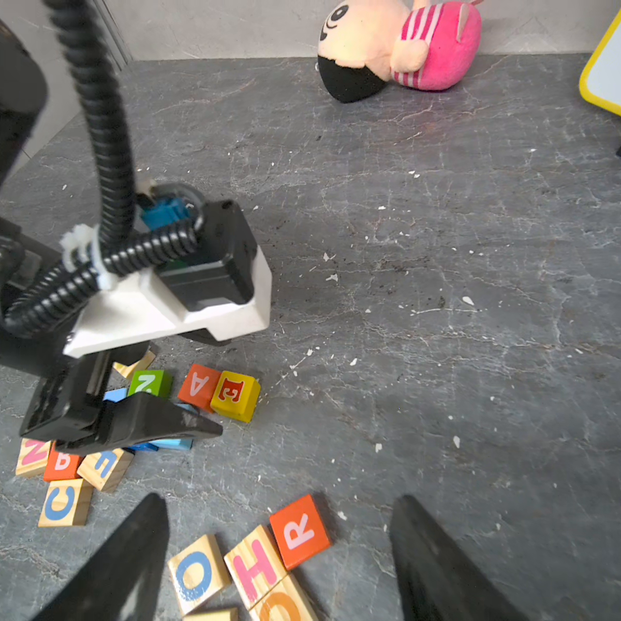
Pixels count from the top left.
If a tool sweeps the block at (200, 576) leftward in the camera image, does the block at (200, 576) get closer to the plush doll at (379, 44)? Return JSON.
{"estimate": "no"}
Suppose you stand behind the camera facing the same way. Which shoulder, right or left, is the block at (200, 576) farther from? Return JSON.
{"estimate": "right"}
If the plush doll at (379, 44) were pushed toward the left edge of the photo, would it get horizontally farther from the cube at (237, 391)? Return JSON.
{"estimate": "no"}
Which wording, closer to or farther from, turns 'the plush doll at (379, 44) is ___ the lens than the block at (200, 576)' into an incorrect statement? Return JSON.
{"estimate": "closer to"}
